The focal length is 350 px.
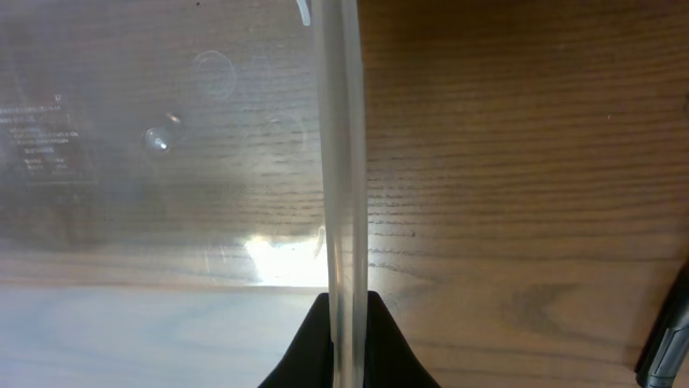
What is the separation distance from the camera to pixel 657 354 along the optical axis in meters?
0.201

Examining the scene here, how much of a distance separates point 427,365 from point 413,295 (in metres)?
0.060

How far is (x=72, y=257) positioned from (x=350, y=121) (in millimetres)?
191

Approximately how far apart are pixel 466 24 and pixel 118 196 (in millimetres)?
196

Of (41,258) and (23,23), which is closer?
(23,23)

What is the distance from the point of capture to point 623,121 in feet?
0.511

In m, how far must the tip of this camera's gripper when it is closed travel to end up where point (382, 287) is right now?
0.114

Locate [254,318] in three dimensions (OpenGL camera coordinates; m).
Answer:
(-0.055, -0.080, -0.223)

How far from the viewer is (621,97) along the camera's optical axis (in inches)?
5.98

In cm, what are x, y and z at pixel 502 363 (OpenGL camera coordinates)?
(10.3, -11.0, -22.3)

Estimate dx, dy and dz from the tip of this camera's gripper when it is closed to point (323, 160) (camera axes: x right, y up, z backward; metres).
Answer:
(-0.009, 0.051, -0.079)

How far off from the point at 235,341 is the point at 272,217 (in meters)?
0.101

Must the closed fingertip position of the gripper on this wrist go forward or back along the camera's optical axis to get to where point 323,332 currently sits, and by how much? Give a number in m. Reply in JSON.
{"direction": "back", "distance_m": 0.024}

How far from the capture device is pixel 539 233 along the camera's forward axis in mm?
182

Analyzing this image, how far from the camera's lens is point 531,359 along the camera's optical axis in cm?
21.9

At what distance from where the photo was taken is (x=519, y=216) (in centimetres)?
17.9

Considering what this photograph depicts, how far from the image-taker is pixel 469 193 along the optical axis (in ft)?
0.577

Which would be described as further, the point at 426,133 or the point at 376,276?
the point at 376,276

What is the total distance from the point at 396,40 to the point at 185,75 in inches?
3.86

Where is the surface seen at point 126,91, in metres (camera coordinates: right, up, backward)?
(-0.104, 0.049, -0.168)

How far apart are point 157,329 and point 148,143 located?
0.432 ft

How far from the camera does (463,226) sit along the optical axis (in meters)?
0.184

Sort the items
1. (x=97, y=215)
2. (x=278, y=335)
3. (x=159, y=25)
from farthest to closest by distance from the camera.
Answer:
(x=278, y=335), (x=97, y=215), (x=159, y=25)

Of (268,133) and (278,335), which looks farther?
(278,335)

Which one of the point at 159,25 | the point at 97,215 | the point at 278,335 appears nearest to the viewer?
the point at 159,25

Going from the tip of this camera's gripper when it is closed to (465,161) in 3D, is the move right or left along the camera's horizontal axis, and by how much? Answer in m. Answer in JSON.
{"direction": "right", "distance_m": 0.060}

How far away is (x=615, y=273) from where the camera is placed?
18.9 centimetres
